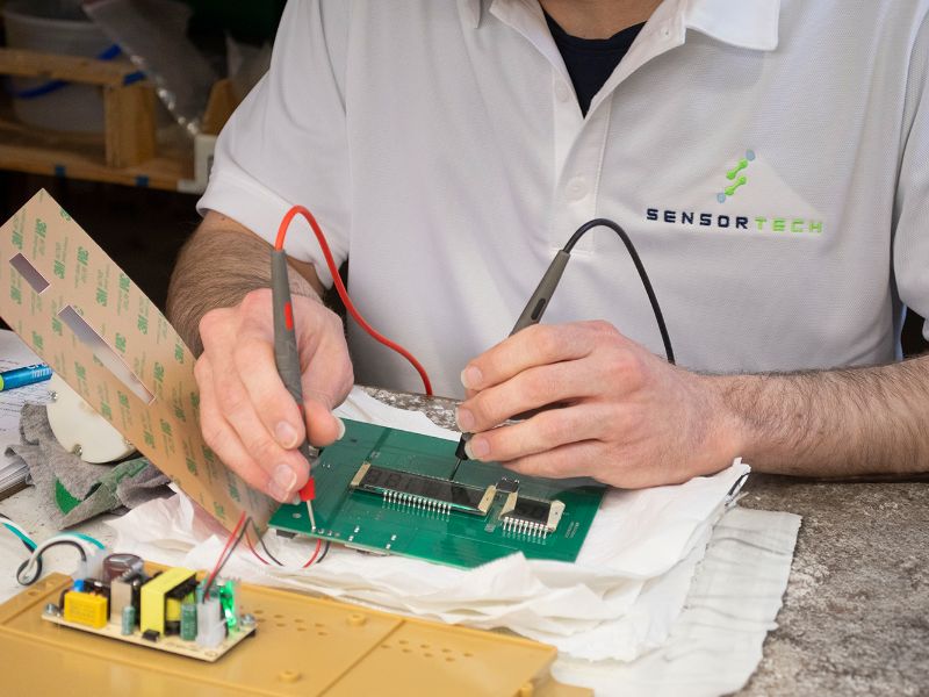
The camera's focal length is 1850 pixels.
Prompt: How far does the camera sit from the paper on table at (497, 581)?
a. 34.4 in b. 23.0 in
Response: a

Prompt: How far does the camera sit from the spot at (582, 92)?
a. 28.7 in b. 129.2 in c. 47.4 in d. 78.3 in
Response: c

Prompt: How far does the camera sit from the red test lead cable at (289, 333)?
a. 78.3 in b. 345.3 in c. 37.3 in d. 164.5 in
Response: c

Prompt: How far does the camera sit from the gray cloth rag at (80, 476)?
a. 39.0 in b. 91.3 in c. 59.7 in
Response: a

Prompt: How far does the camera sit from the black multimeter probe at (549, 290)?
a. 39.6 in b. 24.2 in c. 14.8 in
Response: a

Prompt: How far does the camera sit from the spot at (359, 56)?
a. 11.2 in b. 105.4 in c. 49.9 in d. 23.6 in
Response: c

